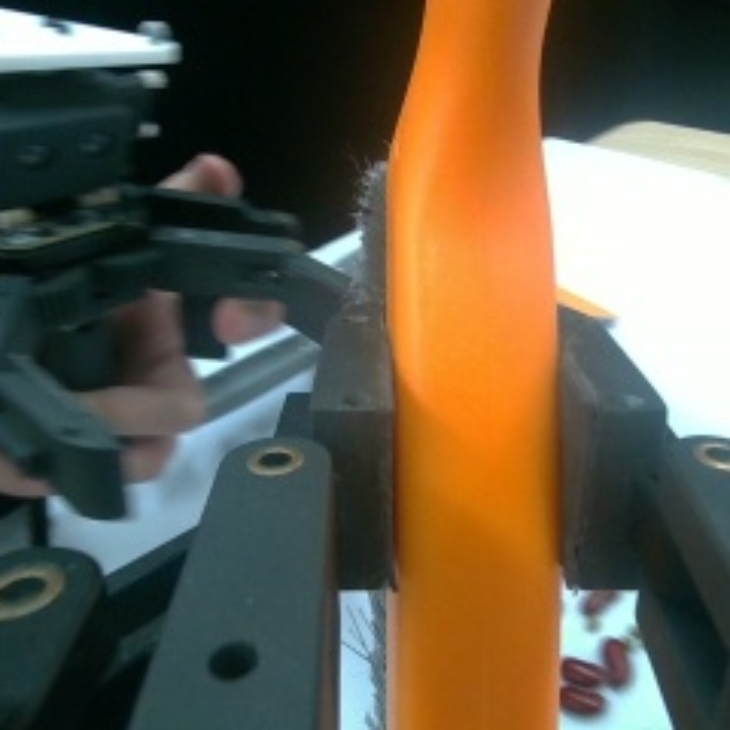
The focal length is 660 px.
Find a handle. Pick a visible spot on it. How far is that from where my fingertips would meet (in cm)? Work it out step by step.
Where the fingertips would meet: at (461, 403), depth: about 11.2 cm
Handle: at (472, 378), depth: about 7.8 cm
Forward = object depth - fingertip depth = 7.8 - 11.2 = -3.4 cm
Right of the fingertips: about -0.1 cm
Down from the fingertips: about -0.5 cm
Distance = sqrt(forward^2 + right^2 + down^2) = sqrt((-3.4)^2 + (-0.1)^2 + (-0.5)^2) = 3.4 cm
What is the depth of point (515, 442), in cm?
8.1
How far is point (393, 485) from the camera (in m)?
0.09
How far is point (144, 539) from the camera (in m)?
0.33
